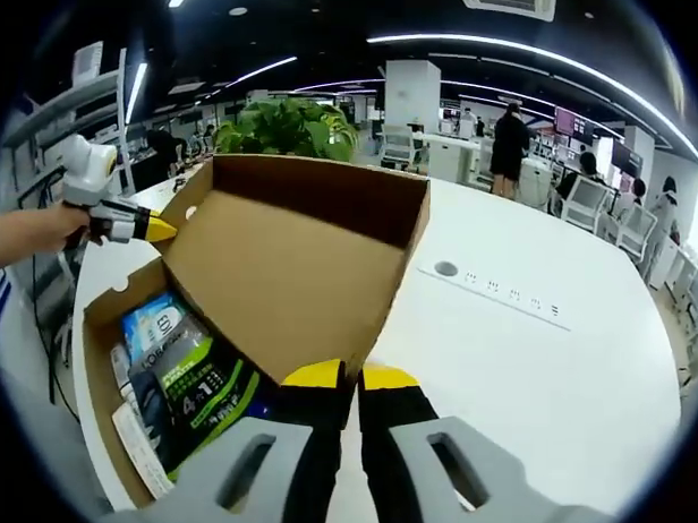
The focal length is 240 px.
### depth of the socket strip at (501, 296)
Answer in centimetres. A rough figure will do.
32 centimetres

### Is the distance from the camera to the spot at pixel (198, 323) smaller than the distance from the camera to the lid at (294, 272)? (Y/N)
N

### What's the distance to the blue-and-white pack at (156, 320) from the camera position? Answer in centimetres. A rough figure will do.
23 centimetres

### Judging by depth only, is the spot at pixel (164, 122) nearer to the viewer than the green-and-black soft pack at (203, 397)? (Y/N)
N

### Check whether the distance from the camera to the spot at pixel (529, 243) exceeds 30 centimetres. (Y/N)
Y

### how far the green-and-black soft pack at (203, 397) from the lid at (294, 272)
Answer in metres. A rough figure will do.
0.13 metres

